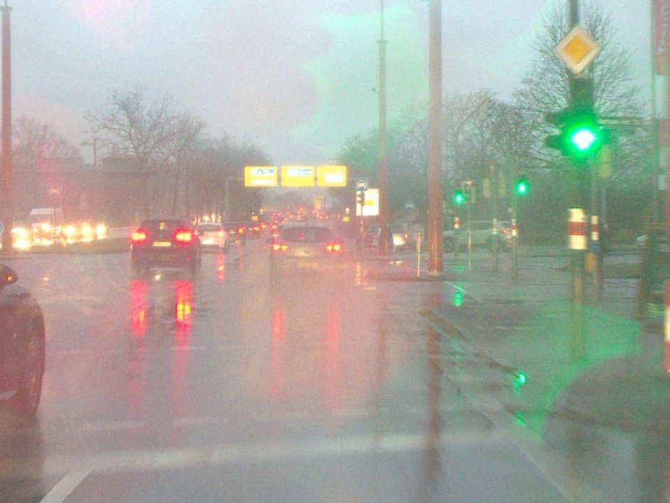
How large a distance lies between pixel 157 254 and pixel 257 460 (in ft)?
80.7

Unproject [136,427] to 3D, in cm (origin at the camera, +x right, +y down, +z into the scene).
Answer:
(-151, 127, 871)

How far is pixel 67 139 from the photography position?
148 ft

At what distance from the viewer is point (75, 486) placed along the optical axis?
22.0 feet

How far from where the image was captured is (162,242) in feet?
104

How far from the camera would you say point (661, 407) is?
9430 mm

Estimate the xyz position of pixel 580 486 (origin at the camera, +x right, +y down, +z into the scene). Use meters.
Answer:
(2.04, 1.86, 9.53)

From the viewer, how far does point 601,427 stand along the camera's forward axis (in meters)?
9.44

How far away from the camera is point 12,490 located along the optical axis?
6.93m

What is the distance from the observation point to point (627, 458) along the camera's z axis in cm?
943

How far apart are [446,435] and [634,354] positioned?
2.02 metres

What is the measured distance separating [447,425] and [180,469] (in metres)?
3.11

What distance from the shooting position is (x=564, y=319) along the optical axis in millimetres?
9650

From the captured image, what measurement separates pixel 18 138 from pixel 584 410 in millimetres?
38107

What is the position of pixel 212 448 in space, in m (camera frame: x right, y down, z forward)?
(-0.84, 1.29, 7.88)

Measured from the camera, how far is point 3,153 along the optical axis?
44.3m

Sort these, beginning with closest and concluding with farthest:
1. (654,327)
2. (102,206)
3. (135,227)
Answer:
(654,327)
(135,227)
(102,206)

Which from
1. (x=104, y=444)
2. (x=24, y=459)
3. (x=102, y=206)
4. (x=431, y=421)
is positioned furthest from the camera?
(x=102, y=206)

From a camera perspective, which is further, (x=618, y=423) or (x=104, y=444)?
(x=618, y=423)

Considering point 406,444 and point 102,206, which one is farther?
point 102,206

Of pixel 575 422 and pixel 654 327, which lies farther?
pixel 654 327

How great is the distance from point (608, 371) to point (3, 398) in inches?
190

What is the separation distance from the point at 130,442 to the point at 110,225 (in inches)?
1733
